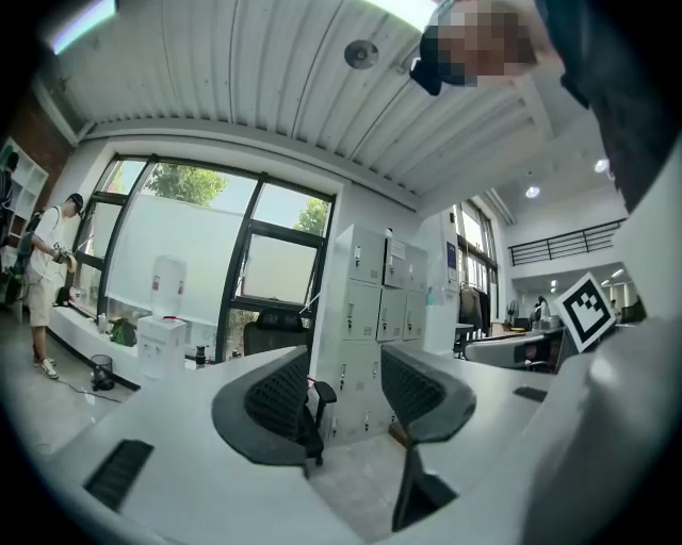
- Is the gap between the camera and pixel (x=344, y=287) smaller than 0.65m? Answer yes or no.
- no
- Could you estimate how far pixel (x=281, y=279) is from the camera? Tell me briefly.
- From the lens, pixel (x=281, y=279) is about 1.82m away.
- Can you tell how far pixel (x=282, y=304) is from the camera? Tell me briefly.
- The camera is separated from pixel (x=282, y=304) by 1.80m.
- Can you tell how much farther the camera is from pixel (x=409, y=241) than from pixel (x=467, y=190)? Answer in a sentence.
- The distance from the camera to pixel (x=409, y=241) exceeds that to pixel (x=467, y=190) by 0.60m.
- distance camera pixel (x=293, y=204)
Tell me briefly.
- The photo places pixel (x=293, y=204) at a depth of 1.86m.
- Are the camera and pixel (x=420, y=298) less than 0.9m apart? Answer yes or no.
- no
